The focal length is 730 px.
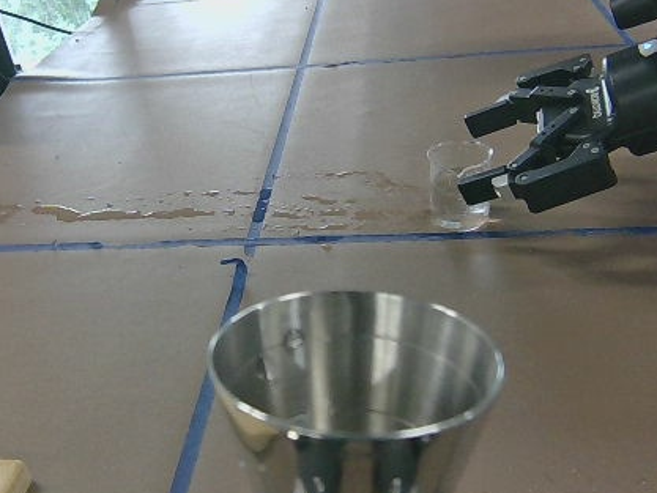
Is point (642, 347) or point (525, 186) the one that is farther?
point (525, 186)

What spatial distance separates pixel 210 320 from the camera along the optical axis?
52.1 cm

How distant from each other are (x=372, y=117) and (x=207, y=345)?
0.376 m

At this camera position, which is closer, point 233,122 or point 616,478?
point 616,478

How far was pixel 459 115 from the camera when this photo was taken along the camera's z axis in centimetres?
76.4

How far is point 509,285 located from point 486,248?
4.9 centimetres

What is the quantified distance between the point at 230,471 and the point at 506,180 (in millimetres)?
279

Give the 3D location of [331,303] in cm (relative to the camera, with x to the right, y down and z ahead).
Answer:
(0.1, 1.9, 24.6)

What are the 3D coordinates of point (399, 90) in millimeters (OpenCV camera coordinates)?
(81, -178, 835)

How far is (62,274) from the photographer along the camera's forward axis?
584mm

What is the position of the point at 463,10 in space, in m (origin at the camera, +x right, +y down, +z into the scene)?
(0.196, -0.343, 1.063)

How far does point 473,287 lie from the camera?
52.7 centimetres

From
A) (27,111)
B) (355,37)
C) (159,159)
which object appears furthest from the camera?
(355,37)

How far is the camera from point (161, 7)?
1245 mm

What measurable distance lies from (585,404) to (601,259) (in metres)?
0.146

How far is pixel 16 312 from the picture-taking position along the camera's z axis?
1.793 ft

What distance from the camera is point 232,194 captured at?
671mm

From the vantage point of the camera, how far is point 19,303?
1.830 ft

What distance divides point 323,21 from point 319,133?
389 mm

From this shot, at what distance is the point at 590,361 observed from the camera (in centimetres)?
45.8

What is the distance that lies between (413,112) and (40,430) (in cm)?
50.1

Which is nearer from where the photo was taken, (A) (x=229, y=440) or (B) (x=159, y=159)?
(A) (x=229, y=440)

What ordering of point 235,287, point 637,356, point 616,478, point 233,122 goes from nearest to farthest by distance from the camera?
point 616,478 < point 637,356 < point 235,287 < point 233,122
